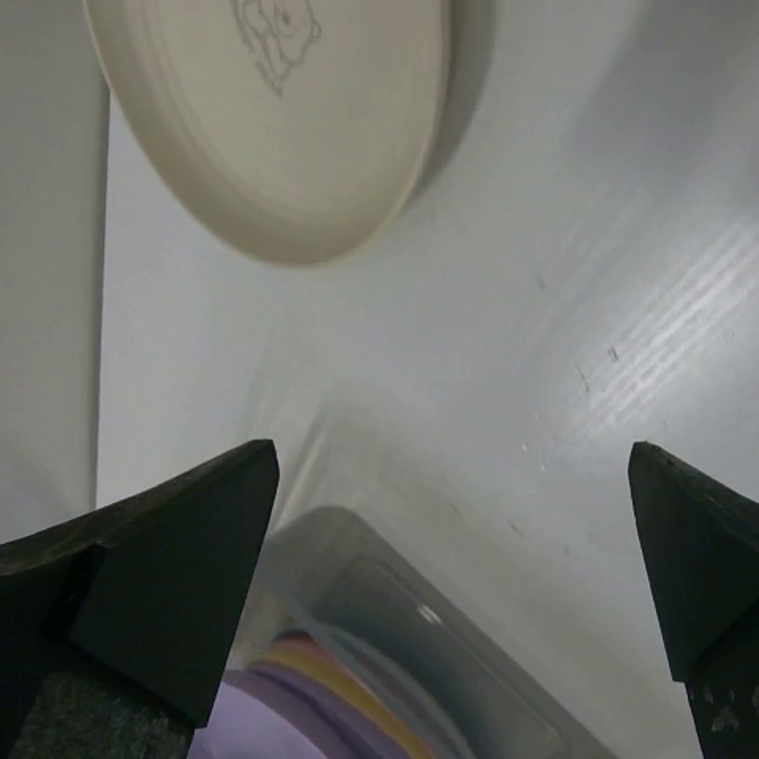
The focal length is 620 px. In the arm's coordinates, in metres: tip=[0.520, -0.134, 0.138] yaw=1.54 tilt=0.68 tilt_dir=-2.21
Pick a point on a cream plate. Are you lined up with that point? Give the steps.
Cream plate: pixel (271, 111)
Going straight down, the gripper lands at: (629, 305)
Gap right in the image: about -0.176 m
Gap up in the image: about 0.060 m
Image right, in the arm's axes = (cos(yaw), sin(yaw)) = (cos(1.54), sin(1.54)) = (0.031, 1.000)
Image up, in the arm's axes = (-sin(yaw), cos(yaw)) = (-1.000, 0.031)
Move = gap right * image right + gap up * image up = -0.176 * (0.031, 1.000) + 0.060 * (-1.000, 0.031) = (-0.065, -0.174) m
Goal = tip + move = (0.520, -0.134) + (-0.065, -0.174) = (0.455, -0.308) m
Distance to move = sqrt((-0.065)^2 + (-0.174)^2) = 0.186 m
Lined up (within 0.02 m)? 0.186 >= 0.02, so no
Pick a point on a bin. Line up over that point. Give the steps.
Bin: pixel (413, 609)
Going straight down, the gripper lands at: (629, 305)
Gap right in the image: about -0.119 m
Gap up in the image: about -0.242 m
Image right, in the arm's axes = (cos(yaw), sin(yaw)) = (cos(1.54), sin(1.54)) = (0.031, 1.000)
Image up, in the arm's axes = (-sin(yaw), cos(yaw)) = (-1.000, 0.031)
Move = gap right * image right + gap up * image up = -0.119 * (0.031, 1.000) + (-0.242) * (-1.000, 0.031) = (0.238, -0.127) m
Goal = tip + move = (0.520, -0.134) + (0.238, -0.127) = (0.758, -0.261) m
Distance to move = sqrt(0.238^2 + (-0.127)^2) = 0.270 m
Lined up to begin with (within 0.02 m)? 0.270 >= 0.02, so no
